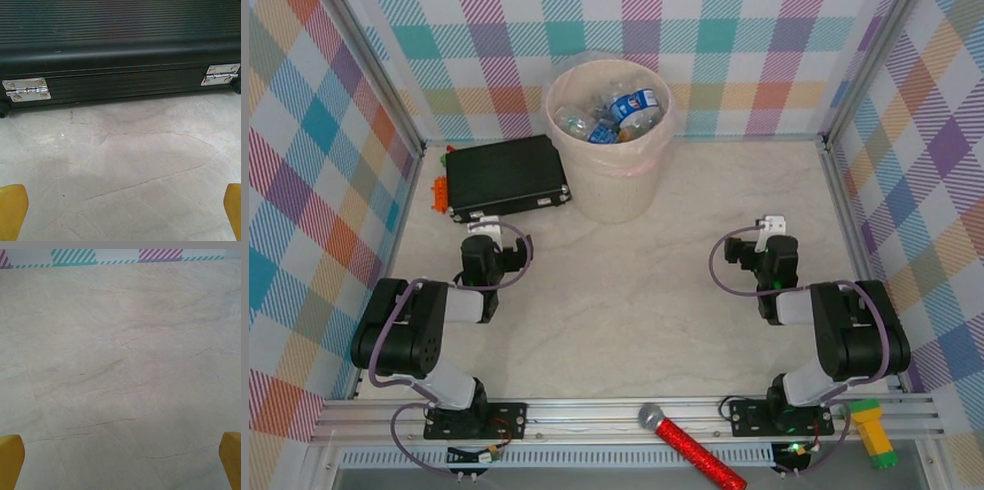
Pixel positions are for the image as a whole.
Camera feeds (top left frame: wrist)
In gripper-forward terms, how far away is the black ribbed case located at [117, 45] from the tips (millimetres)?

About 96 mm, forward only.

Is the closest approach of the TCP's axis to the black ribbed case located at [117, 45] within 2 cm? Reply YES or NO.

NO

